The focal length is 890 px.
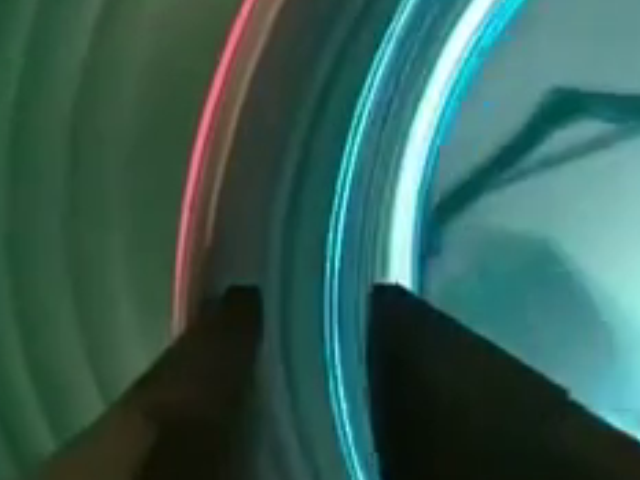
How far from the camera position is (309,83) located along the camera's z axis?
0.122 m

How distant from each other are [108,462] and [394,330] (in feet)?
0.127

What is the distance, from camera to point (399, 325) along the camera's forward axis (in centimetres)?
9.5

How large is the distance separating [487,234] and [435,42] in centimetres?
3.1

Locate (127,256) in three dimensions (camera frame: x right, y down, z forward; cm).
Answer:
(-3.1, 0.3, 14.0)

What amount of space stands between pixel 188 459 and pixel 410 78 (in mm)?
83

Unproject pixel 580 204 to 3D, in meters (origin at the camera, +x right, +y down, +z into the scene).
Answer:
(0.041, -0.006, 0.146)

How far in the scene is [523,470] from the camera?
0.218ft

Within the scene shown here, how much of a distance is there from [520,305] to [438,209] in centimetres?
2.0

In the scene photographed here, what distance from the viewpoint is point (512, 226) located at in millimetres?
143

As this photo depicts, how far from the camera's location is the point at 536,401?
7.8 centimetres

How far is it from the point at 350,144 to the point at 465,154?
0.021 metres

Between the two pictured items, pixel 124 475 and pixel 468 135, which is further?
pixel 468 135

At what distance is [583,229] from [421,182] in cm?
2.8

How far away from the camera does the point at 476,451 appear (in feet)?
0.239

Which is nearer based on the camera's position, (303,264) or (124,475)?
(124,475)

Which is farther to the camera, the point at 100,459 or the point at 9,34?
the point at 9,34

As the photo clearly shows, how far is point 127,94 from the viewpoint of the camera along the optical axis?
0.443ft

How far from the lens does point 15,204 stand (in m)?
0.132

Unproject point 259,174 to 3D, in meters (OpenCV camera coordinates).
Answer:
(-0.008, -0.009, 0.121)

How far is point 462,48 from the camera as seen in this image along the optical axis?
136 mm
